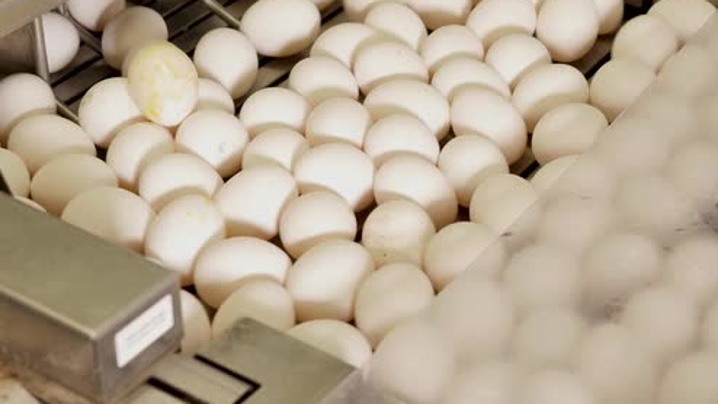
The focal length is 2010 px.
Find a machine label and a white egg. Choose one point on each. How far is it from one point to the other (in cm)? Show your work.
Machine label: pixel (144, 330), depth ~ 98.4 cm
White egg: pixel (236, 266), depth ~ 123.5 cm
Offset in the image plane ~ 2.8 cm
Depth offset = 123.5 - 98.4 = 25.1 cm
Straight-line distance = sqrt(offset in the image plane**2 + depth offset**2) = sqrt(2.8**2 + 25.1**2) = 25.3 cm
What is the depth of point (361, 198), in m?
1.33
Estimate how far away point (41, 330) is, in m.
0.97
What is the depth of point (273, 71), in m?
1.48
